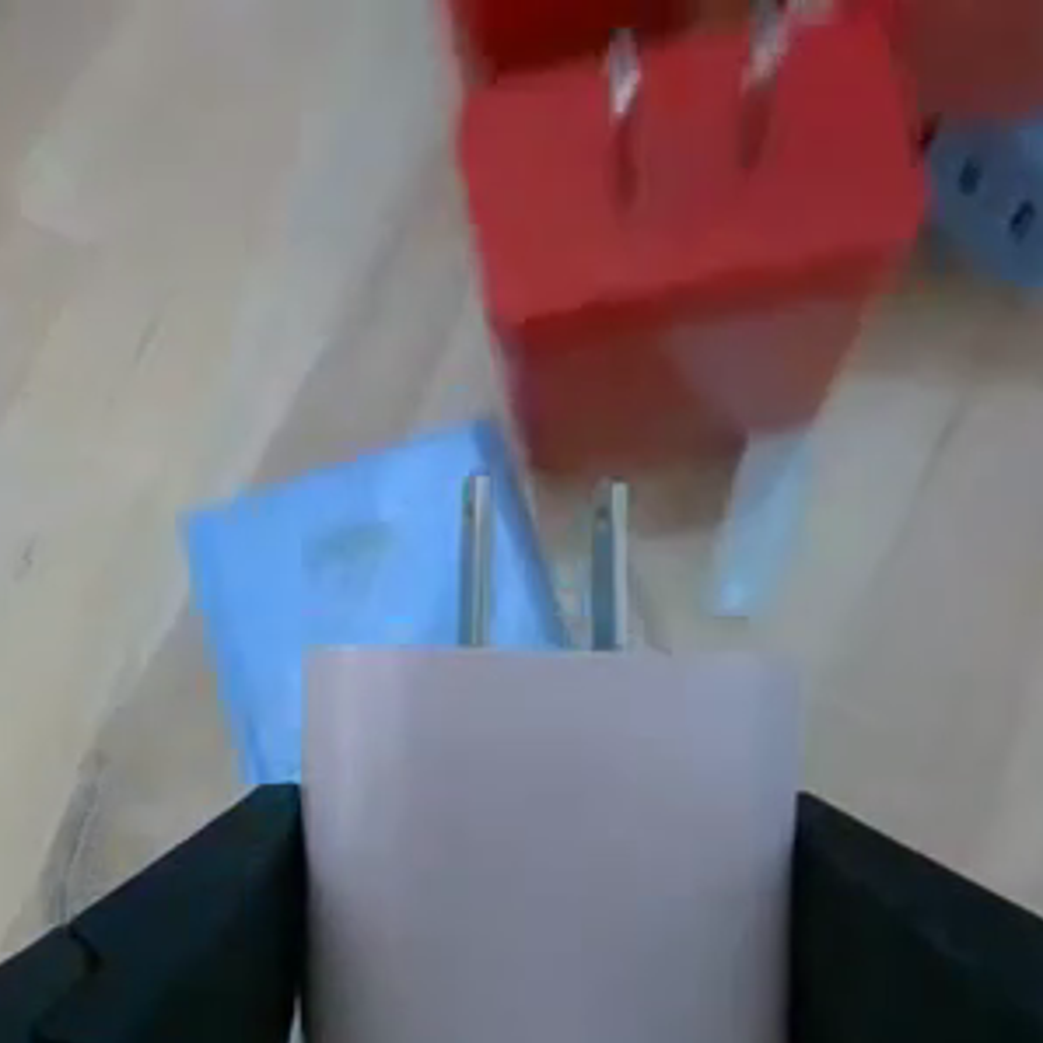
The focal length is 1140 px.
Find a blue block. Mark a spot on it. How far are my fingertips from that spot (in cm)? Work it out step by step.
Where the fingertips would meet: at (528, 839), depth ≈ 11.0 cm
Blue block: at (323, 558), depth ≈ 14.5 cm
Ahead = object depth - fingertip depth = 14.5 - 11.0 = 3.5 cm
Right of the fingertips ≈ -2.3 cm
Down from the fingertips ≈ -3.0 cm
Total distance = √(ahead² + right² + down²) = √(3.5² + (-2.3)² + (-3.0)²) = 5.2 cm
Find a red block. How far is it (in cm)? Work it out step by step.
Location: (680, 281)
Opposite edges: (483, 289), (921, 198)
Size in pixels = √((921 - 483)² + (289 - 198)²) = 447 px
Real size ≈ 4.7 cm
Distance = focal length · real size / size in pixels = 1140 · 4.7 / 447 = 12.0 cm
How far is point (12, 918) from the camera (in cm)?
17.5
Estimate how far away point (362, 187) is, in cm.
19.0
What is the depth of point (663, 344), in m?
0.134
